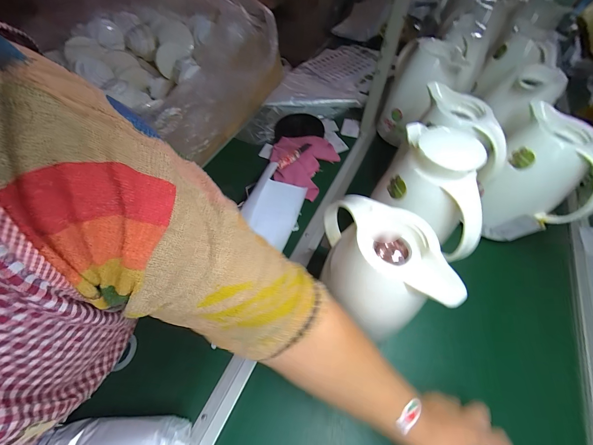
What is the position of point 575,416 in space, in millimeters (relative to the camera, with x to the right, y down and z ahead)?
(462, 322, 432)

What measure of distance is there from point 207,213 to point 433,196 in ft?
1.054

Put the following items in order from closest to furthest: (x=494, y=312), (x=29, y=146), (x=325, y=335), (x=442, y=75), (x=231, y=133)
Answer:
(x=29, y=146)
(x=325, y=335)
(x=494, y=312)
(x=442, y=75)
(x=231, y=133)

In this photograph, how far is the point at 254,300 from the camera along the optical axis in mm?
223

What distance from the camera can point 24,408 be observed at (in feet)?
0.656

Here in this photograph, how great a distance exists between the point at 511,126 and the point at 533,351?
437 mm

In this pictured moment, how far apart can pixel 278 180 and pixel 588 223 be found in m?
0.750

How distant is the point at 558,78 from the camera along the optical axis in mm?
527

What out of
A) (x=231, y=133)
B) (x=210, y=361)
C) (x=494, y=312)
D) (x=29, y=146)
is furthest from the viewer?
(x=231, y=133)

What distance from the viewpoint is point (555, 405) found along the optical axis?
17.71 inches

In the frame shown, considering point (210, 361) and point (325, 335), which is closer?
point (325, 335)

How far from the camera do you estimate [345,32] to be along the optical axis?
114.2cm

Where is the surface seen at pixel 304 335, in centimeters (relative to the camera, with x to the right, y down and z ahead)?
(0.8, 11.2, 26.0)

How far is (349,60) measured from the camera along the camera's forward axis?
998 millimetres

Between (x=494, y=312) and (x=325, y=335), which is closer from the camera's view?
(x=325, y=335)

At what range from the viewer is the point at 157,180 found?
170 mm

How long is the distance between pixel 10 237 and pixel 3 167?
3.3cm

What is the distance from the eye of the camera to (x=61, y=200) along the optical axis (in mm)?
133

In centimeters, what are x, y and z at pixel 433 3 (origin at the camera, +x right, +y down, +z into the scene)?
(60.0, -96.1, 114.6)

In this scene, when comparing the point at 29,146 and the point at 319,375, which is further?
the point at 319,375

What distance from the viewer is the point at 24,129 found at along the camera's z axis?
0.123 metres

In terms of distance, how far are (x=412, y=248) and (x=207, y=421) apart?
1.276 feet

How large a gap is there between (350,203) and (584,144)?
0.421 metres
